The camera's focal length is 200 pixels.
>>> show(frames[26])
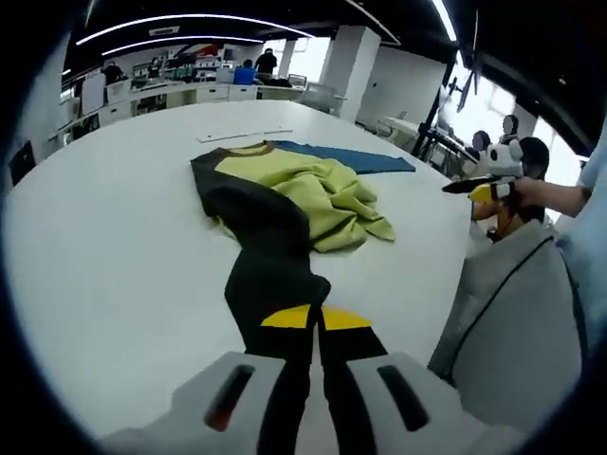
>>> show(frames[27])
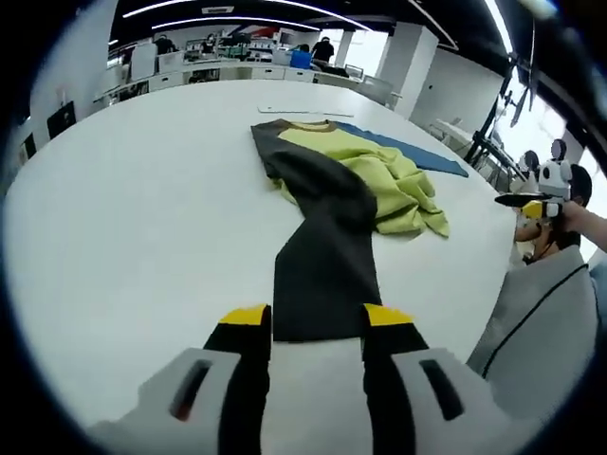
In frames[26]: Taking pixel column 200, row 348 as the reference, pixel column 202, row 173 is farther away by 15.2 centimeters.
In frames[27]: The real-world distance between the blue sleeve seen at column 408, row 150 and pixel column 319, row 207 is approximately 36.6 centimeters.
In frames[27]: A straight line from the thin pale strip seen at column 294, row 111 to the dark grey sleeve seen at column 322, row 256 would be 42.7 centimeters long.
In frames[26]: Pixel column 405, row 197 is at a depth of 40.3 centimeters.
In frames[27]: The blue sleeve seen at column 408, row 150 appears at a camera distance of 44.2 centimeters.
